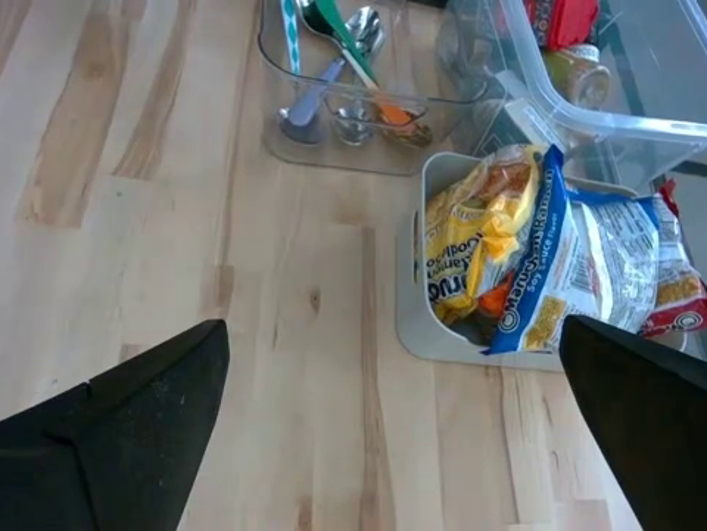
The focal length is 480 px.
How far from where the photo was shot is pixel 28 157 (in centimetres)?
35.5

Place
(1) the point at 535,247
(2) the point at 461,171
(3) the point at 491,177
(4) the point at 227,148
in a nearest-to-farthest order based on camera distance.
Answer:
(1) the point at 535,247 < (3) the point at 491,177 < (2) the point at 461,171 < (4) the point at 227,148

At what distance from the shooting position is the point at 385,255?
0.394 metres

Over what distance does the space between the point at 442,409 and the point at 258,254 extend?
0.588 ft

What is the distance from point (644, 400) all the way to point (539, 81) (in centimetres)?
27.1

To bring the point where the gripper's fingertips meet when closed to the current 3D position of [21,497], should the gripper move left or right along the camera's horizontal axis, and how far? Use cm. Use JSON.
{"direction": "left", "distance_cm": 4.7}

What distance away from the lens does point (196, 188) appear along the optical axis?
378 millimetres

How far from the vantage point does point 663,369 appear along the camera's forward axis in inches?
3.01

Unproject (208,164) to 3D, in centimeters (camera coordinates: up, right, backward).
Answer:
(8.2, -11.7, -39.0)

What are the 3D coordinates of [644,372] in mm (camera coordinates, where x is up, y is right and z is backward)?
(-18, 49, -80)

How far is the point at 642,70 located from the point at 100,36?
48.6 centimetres

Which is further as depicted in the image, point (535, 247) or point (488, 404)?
point (488, 404)

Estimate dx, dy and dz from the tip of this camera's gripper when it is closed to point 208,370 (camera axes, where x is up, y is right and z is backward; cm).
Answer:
(-0.3, -4.0, 1.5)

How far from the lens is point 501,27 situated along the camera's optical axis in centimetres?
39.8

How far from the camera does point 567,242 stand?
0.957ft

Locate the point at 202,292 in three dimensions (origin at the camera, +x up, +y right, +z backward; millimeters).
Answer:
(-19, -108, -345)

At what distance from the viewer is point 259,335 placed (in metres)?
0.343

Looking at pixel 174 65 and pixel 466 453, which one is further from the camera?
pixel 174 65

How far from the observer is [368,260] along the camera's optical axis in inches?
15.29

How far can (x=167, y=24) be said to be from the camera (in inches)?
17.34

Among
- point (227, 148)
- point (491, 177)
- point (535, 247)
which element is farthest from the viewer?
point (227, 148)

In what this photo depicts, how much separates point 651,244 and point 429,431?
200mm

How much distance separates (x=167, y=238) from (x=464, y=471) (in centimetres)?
27.2

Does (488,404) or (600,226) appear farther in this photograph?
(488,404)

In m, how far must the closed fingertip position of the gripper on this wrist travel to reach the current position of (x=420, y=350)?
0.249

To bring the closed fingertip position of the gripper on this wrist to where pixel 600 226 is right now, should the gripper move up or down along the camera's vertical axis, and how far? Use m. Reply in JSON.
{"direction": "up", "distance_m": 0.044}

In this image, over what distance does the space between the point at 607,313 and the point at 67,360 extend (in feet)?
1.120
